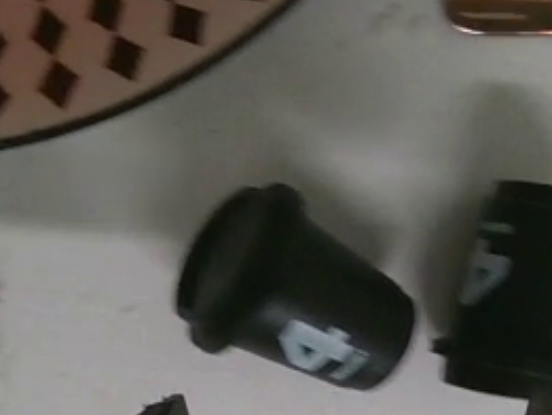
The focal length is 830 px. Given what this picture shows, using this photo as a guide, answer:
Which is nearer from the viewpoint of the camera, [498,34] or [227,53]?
[227,53]

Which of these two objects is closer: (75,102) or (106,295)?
(75,102)

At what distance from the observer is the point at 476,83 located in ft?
0.58

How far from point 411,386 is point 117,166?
0.269 ft

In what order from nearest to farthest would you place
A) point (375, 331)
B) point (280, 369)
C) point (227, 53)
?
point (227, 53)
point (375, 331)
point (280, 369)

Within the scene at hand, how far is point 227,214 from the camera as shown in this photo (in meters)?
0.17

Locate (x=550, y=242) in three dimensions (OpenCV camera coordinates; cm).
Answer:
(5.4, 0.7, 16.2)

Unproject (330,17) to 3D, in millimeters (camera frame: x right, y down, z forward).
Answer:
(11, -38, 172)

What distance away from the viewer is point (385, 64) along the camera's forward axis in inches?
6.90

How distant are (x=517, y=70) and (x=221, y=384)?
0.307 feet

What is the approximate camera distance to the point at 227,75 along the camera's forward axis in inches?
6.78

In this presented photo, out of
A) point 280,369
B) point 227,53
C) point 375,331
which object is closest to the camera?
point 227,53

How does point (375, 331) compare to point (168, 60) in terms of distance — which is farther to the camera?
point (375, 331)

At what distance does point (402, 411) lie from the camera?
18.9 centimetres

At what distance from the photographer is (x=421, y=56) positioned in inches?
6.93

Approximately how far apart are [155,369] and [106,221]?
0.03 meters

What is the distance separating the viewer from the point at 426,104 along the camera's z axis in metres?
0.18

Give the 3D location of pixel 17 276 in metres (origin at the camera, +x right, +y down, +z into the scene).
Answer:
(-0.054, 0.015, 0.174)

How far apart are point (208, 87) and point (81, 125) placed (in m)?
0.04

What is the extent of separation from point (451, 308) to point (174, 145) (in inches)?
2.81

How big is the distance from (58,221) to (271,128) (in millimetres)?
48

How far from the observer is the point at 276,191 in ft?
0.51

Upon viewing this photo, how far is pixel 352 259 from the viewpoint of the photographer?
160 mm
